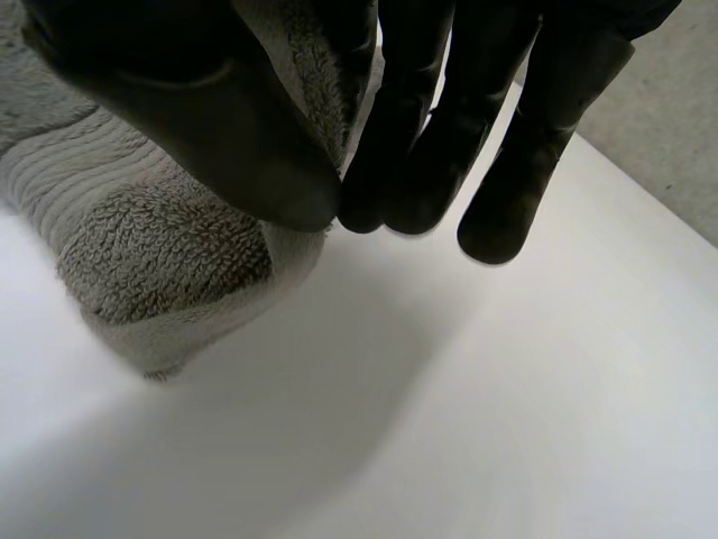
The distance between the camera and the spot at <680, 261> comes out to 41.5 cm.
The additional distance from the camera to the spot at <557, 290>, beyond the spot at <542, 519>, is 10.5 cm.
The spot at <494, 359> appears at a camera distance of 20.5 cm.
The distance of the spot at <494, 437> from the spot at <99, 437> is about 14.0 cm.
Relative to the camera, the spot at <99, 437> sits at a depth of 11.9 cm.
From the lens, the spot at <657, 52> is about 48.3 cm away.
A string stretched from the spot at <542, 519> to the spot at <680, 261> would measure 36.1 cm.
